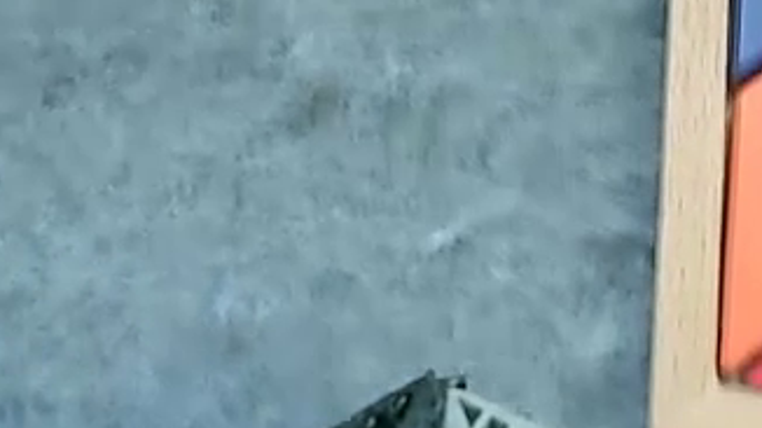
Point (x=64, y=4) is 0.0 centimeters above the tabletop.
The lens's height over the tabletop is 16.3 centimeters.
